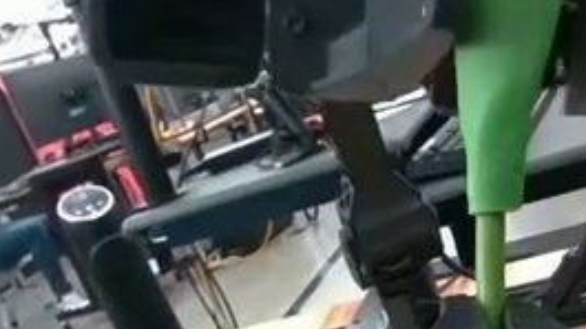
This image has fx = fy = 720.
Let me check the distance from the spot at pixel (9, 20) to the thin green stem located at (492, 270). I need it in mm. 5698
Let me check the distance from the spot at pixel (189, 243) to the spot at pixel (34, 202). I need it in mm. 3733
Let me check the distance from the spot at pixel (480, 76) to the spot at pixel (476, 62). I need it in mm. 2
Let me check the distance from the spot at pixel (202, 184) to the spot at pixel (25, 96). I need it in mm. 3620
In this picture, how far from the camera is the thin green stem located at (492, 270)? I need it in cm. 10.2
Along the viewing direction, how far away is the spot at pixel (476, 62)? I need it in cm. 10.3
